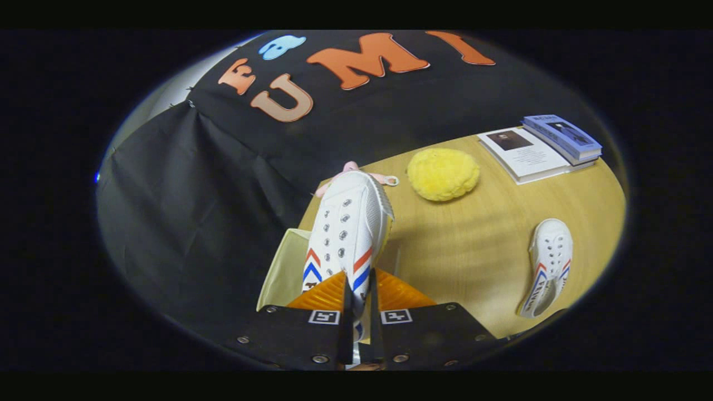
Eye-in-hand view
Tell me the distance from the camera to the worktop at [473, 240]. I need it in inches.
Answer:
12 in
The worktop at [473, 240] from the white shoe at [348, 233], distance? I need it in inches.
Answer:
11 in
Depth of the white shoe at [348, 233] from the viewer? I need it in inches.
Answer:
5 in
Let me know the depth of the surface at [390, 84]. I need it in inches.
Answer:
18 in
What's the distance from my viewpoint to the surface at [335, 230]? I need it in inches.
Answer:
6 in
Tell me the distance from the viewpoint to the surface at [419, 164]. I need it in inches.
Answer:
15 in
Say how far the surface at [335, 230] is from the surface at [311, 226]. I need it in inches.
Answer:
20 in
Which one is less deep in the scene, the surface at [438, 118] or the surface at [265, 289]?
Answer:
the surface at [265, 289]
